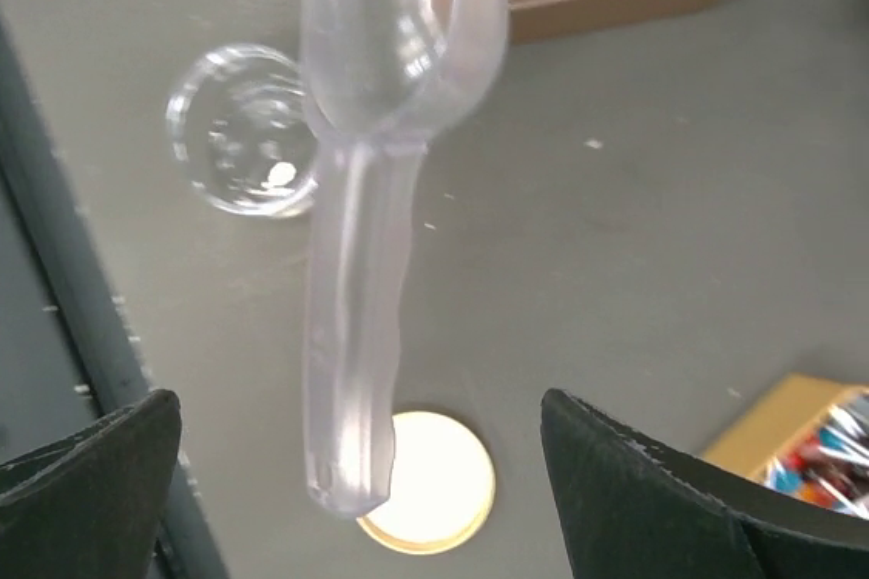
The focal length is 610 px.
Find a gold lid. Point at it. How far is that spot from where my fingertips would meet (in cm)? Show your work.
Where the fingertips would meet: pixel (359, 404), depth ≈ 14.9 cm
Gold lid: pixel (445, 487), depth ≈ 36.4 cm
Ahead = object depth - fingertip depth = 36.4 - 14.9 = 21.5 cm
Right of the fingertips ≈ 4.6 cm
Down from the fingertips ≈ 7.9 cm
Distance = √(ahead² + right² + down²) = √(21.5² + 4.6² + 7.9²) = 23.4 cm
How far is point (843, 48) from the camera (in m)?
0.34
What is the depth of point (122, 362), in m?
0.38
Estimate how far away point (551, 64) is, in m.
0.35
